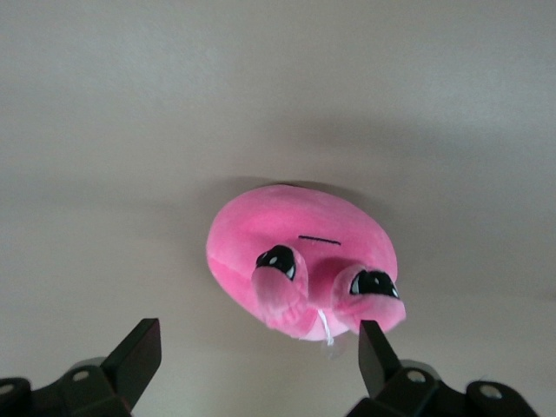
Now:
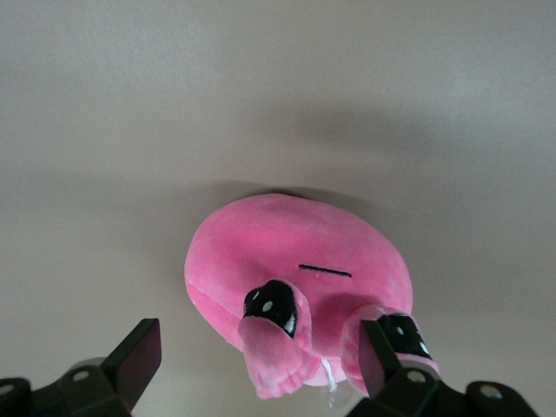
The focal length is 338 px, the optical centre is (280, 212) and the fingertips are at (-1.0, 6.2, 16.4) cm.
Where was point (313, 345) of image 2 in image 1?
[309, 293]
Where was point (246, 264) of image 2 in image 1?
[257, 237]
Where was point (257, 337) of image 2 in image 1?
[265, 279]
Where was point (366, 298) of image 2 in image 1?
[352, 260]
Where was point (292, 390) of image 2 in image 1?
[293, 324]
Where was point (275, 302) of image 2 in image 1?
[279, 258]
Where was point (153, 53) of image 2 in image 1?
[177, 72]
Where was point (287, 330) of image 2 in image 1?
[288, 275]
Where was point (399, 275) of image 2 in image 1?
[382, 247]
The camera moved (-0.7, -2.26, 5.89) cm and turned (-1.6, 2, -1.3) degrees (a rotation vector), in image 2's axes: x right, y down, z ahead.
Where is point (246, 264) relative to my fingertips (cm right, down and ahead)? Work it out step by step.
Same point in image 1: (257, 237)
Lens distortion: small
With the camera's turn undone = (257, 237) rotated by (1.6, -2, 1.3) degrees = (245, 227)
Disparity in y = 227 − 264 = -37 px
Pixels from centre = 227 − 212 = 15 px
Depth = (focal length × move down − pixels from centre × move ahead) / disparity = (338 × (-2.26) − 15 × 5.89) / (-37) = (-763.88 − 88.35) / (-37) = -852.23 / (-37) = 23.0 cm
Right of the camera = (x − centre x) × depth / focal length = (246 − 280) × 23.0 / 338 = -2.3 cm
Down from the camera = (y − centre y) × depth / focal length = (264 − 212) × 23.0 / 338 = 3.5 cm
From the fingertips = (right, down, depth) − fingertips = (-2.3, 3.5, 23.0) − (-1.0, 6.2, 16.4) = (-1.3, -2.7, 6.6) cm
Would closing now pinch that exact spot? no
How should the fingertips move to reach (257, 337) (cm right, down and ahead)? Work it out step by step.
Same point in image 1: (265, 279)
Lens distortion: small
With the camera's turn undone = (265, 279) rotated by (1.6, -2, 1.3) degrees = (252, 269)
Disparity in y = 269 − 337 = -68 px
Pixels from centre = 269 − 212 = 57 px
Depth = (focal length × move down − pixels from centre × move ahead) / disparity = (338 × (-2.26) − 57 × 5.89) / (-68) = (-763.88 − 335.73) / (-68) = -1099.61 / (-68) = 16.2 cm
Right of the camera = (x − centre x) × depth / focal length = (257 − 280) × 16.2 / 338 = -1.1 cm
Down from the camera = (y − centre y) × depth / focal length = (337 − 212) × 16.2 / 338 = 6.0 cm
From the fingertips = (right, down, depth) − fingertips = (-1.1, 6.0, 16.2) − (-1.0, 6.2, 16.4) = (-0.1, -0.2, -0.2) cm
Would closing now pinch that exact spot? yes
